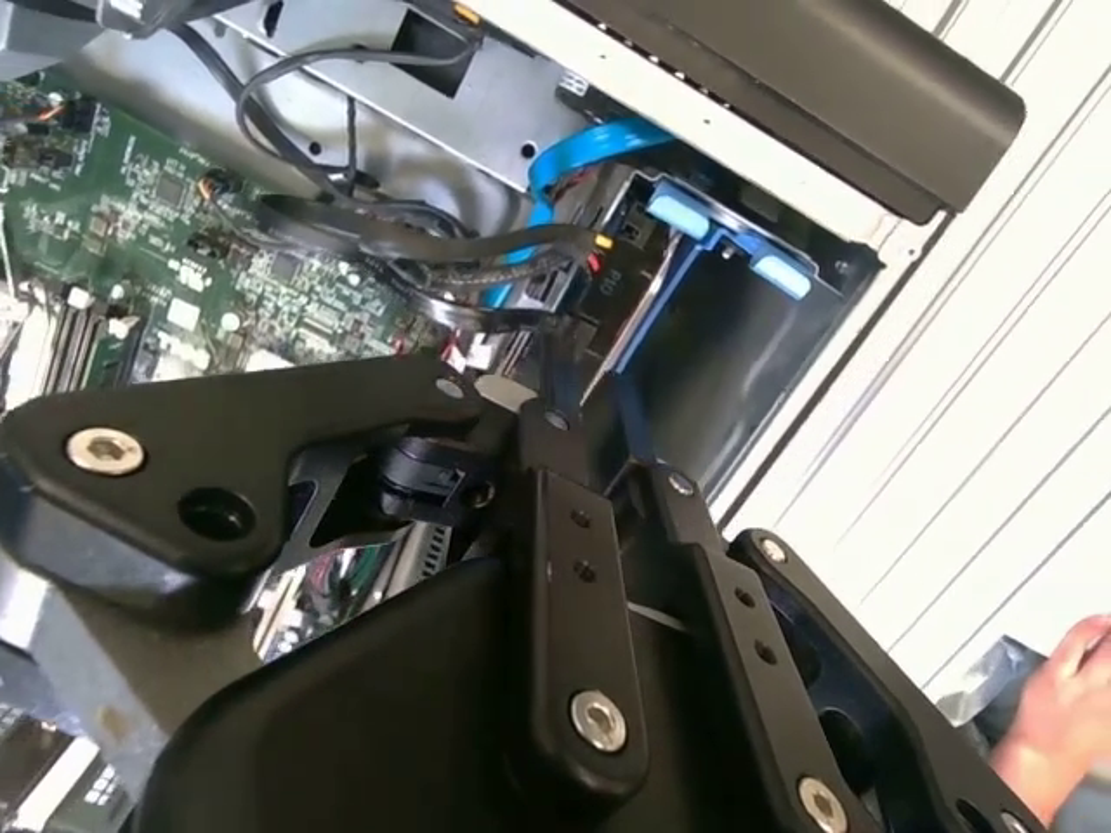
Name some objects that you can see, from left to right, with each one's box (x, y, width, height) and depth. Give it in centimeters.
1. green circuit board: [0, 75, 443, 307], 31.2 cm
2. blue flat cable: [483, 118, 191, 189], 16.8 cm
3. blue drive bracket: [615, 180, 203, 193], 17.5 cm

